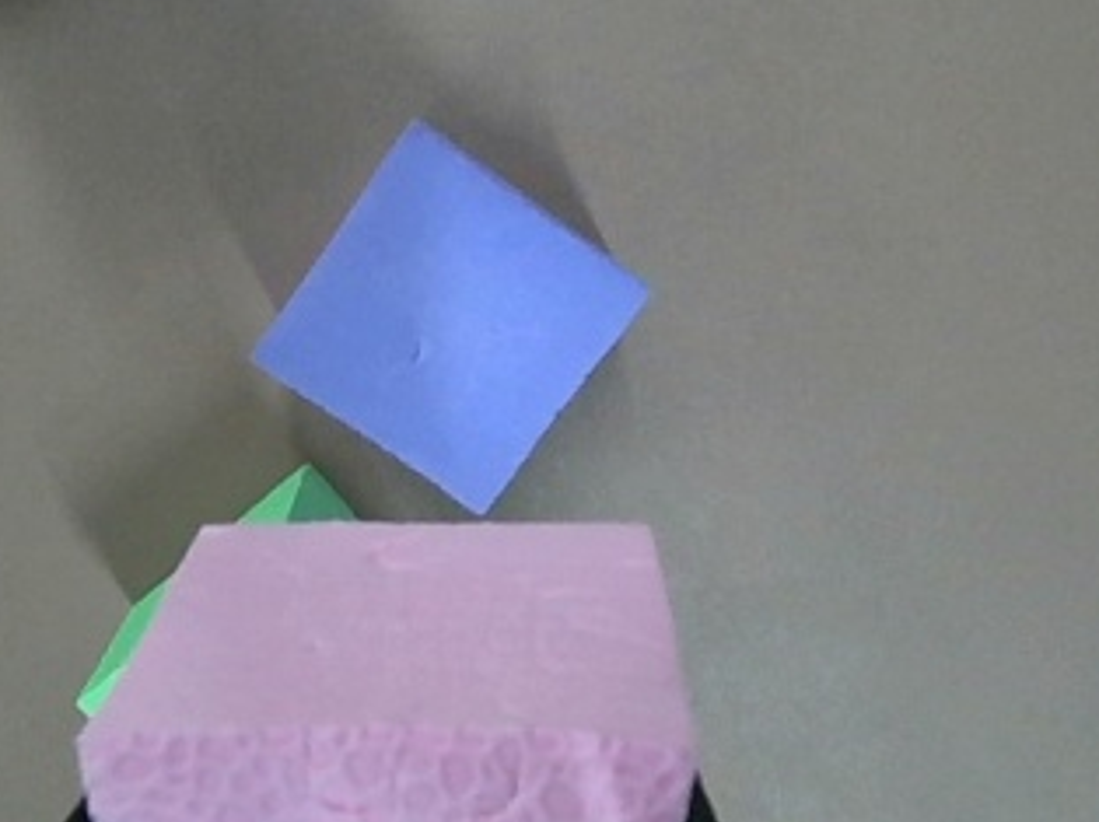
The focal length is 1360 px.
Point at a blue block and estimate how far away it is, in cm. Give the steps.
Pixel: (453, 320)
Edges: (332, 238), (563, 403)
Size in pixels = √((563 − 332)² + (403 − 238)²) = 284 px
Real size ≈ 5.8 cm
Distance = focal length × real size / size in pixels = 1360 × 5.8 / 284 = 27.8 cm
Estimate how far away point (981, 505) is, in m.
0.35
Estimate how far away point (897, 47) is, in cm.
33.5
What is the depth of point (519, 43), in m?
0.33
